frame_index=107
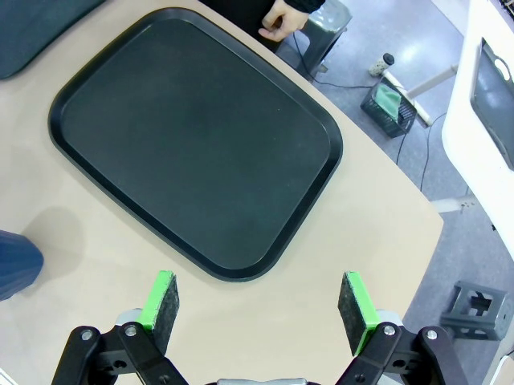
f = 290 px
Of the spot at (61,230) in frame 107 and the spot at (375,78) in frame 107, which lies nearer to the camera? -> spot at (61,230) in frame 107
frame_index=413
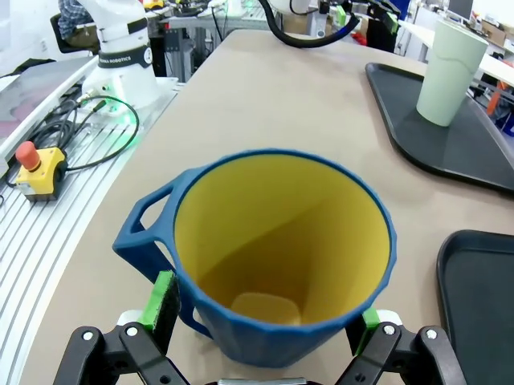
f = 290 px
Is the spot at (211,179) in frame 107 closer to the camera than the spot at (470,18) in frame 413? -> Yes.
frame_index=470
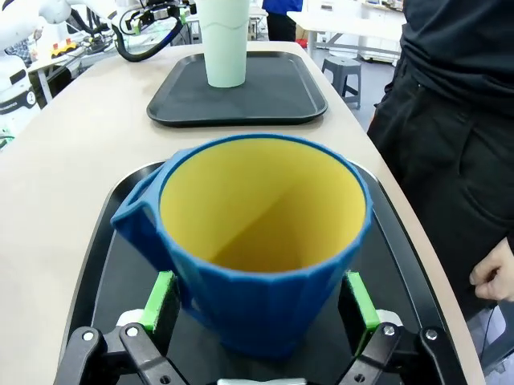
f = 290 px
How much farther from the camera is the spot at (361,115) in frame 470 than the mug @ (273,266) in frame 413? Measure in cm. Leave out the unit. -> 216.2
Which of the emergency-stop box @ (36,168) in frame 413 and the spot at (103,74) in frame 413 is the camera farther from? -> spot at (103,74) in frame 413
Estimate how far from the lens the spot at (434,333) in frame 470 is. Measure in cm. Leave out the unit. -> 7.9
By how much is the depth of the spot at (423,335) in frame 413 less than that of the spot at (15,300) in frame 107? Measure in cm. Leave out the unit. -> 17.1
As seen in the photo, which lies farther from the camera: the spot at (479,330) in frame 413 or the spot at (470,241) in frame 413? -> spot at (470,241) in frame 413
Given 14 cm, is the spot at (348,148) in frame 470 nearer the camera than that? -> No.
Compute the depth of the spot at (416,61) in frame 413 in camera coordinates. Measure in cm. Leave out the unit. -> 63.7
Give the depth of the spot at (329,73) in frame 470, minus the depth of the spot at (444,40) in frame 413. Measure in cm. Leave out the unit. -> 219.9
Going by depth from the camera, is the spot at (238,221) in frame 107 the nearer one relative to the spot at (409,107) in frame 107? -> Yes.
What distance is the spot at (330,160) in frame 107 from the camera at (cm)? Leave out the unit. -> 39.0
